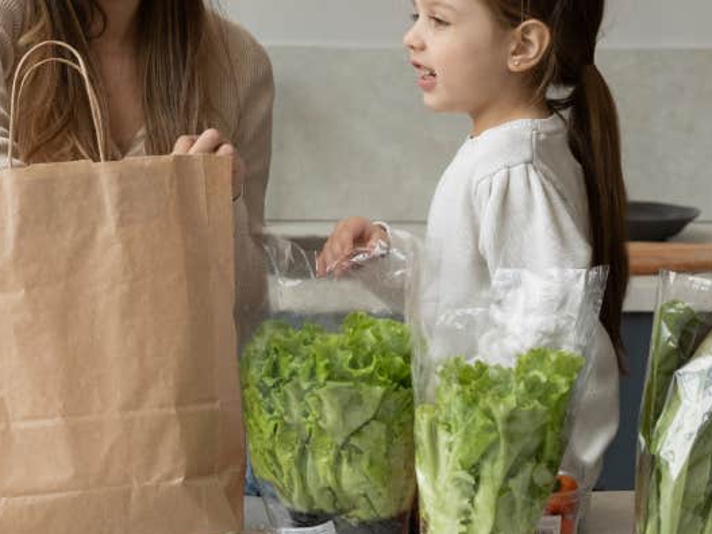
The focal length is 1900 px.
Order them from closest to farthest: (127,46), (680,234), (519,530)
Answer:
(519,530) → (127,46) → (680,234)

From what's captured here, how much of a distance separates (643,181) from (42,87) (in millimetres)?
1795

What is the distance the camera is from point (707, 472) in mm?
1261

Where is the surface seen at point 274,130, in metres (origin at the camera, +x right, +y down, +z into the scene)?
(-0.14, -0.24, 3.31)

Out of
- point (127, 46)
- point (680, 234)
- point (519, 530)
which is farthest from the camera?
point (680, 234)

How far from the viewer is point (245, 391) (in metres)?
1.41

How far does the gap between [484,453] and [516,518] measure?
0.05 metres

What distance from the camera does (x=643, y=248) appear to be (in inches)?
118

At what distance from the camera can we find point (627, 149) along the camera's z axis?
3.35m

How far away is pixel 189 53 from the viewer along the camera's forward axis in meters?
1.90

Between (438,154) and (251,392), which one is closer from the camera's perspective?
(251,392)

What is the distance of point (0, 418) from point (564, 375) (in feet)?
1.35

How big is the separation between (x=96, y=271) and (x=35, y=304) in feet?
0.17

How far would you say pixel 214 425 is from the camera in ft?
4.66

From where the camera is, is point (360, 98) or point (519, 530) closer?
point (519, 530)

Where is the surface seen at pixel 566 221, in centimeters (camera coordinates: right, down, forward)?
(21, -5, 191)

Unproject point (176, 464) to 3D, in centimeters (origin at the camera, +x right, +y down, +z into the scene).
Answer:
(-13, 14, 140)

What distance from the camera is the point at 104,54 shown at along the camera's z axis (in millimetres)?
1896

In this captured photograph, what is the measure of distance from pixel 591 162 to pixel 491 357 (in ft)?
2.27

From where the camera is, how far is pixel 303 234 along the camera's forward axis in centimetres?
307

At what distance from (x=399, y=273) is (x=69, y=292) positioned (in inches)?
9.9

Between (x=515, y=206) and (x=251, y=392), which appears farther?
(x=515, y=206)

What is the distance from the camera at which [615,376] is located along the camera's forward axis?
66.1 inches
